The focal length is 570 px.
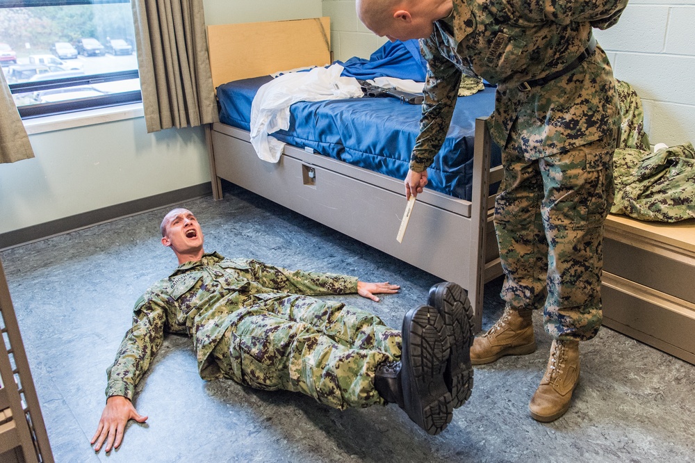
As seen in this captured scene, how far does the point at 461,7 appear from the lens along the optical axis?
1272 millimetres

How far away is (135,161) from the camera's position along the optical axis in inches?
122

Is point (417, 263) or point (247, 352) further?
point (417, 263)

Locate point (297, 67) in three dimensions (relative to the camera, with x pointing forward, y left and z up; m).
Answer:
(3.52, 0.31, 1.02)

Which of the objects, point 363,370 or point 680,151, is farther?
point 680,151

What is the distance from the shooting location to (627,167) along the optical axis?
79.5 inches

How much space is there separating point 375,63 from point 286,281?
4.99ft

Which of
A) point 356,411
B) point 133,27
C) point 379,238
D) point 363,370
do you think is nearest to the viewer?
point 363,370

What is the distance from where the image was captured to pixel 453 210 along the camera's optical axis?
1877mm

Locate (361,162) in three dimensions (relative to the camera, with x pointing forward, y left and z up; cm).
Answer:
(226, -6, 28)

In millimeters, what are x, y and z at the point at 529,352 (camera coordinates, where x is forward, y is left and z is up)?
(1786, -575, -382)

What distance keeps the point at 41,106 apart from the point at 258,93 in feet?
3.58

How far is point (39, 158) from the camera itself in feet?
9.05

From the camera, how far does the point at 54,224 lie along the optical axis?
289cm

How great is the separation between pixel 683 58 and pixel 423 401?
1783mm

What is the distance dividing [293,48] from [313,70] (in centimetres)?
60

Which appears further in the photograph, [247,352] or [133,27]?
[133,27]

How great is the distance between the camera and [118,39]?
10.1 feet

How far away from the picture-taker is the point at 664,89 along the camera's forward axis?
2225 millimetres

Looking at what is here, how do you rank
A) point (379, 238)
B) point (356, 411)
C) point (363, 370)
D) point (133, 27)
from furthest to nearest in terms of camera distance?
point (133, 27) > point (379, 238) > point (356, 411) > point (363, 370)

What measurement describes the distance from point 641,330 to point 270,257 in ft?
4.86

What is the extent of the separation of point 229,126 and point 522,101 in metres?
2.00

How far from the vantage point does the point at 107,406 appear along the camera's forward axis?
155 centimetres
